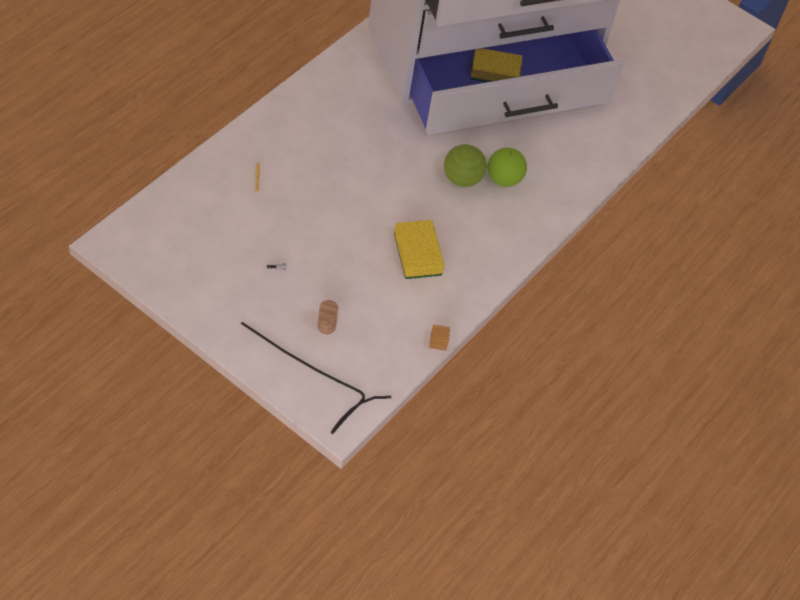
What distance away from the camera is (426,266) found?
259.3 cm

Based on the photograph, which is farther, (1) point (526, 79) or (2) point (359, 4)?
(2) point (359, 4)

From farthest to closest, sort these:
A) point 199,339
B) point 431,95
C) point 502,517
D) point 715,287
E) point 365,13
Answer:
point 365,13
point 715,287
point 502,517
point 431,95
point 199,339

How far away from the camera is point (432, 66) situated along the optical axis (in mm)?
2914

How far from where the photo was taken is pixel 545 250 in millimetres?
2685

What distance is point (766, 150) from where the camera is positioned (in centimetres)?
419.2

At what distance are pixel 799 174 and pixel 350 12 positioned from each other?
143.1cm

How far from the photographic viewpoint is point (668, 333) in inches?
148.19

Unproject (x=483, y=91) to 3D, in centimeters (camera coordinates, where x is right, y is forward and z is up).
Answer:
(16.2, 275.0, 40.5)

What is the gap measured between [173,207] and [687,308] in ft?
5.535

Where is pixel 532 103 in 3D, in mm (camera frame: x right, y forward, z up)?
(265, 2831, 393)

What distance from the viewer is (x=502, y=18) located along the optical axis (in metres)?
2.732

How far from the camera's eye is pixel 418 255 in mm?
2606

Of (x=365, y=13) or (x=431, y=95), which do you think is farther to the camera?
(x=365, y=13)

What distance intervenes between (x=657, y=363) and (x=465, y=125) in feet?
3.801

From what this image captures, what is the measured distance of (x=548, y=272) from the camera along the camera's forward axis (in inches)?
151.14

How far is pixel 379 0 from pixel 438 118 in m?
0.293
